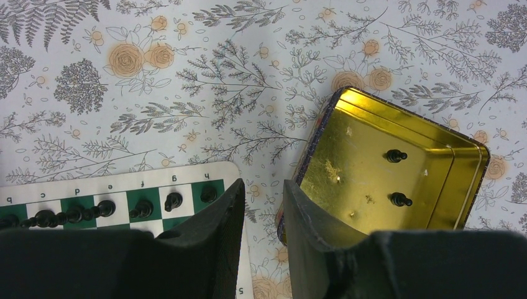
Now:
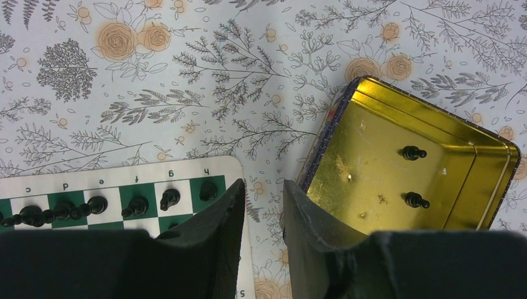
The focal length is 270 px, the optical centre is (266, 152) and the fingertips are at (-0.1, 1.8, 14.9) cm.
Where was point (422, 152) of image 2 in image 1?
[403, 155]
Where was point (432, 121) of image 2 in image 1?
[412, 127]
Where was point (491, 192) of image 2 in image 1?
[467, 190]
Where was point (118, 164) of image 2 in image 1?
[125, 170]
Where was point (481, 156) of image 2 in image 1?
[458, 157]
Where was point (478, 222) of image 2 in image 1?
[456, 219]
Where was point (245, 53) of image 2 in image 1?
[241, 68]
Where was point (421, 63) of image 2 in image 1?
[400, 75]
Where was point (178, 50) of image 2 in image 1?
[181, 67]
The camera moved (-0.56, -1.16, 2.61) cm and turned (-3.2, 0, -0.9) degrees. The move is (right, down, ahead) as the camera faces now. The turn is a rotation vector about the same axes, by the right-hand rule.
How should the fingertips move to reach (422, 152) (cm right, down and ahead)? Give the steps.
In image 1: (403, 155)
Lens distortion: small
Corrected for the turn = (403, 155) rotated by (3.2, 0, 0.9) degrees = (403, 142)
Disparity in x = 403 - 422 = -19 px
Pixels from centre = 403 - 266 = 137 px
Depth = (focal length * move right - pixels from centre * move ahead) / disparity = (270 * (-0.56) - 137 * 2.61) / (-19) = (-151.2 - 357.57) / (-19) = -508.77 / (-19) = 26.8 cm
Right of the camera: about 15.7 cm
Down from the camera: about 0.0 cm
Offset = (right, down, depth) - fingertips = (15.7, 0.0, 26.8) - (-0.1, 1.8, 14.9) = (15.8, -1.8, 11.9) cm
Would the fingertips close on that exact spot? no
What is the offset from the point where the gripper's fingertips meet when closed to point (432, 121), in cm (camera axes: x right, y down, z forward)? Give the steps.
In image 1: (412, 127)
Lens distortion: small
Corrected for the turn = (412, 127) rotated by (3.2, 0, 0.9) degrees = (413, 114)
Disparity in x = 413 - 432 = -19 px
Pixels from centre = 413 - 266 = 147 px
Depth = (focal length * move right - pixels from centre * move ahead) / disparity = (270 * (-0.56) - 147 * 2.61) / (-19) = (-151.2 - 383.67) / (-19) = -534.87 / (-19) = 28.2 cm
Right of the camera: about 17.6 cm
Down from the camera: about -3.3 cm
Offset = (right, down, depth) - fingertips = (17.6, -3.3, 28.2) - (-0.1, 1.8, 14.9) = (17.7, -5.1, 13.3) cm
Would the fingertips close on that exact spot? no
